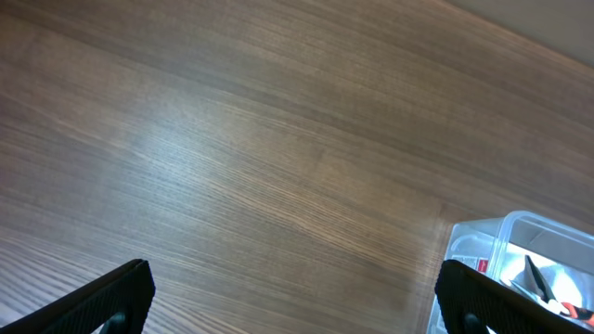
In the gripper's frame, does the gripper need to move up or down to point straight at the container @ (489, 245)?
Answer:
Down
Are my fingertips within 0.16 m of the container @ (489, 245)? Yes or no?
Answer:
No
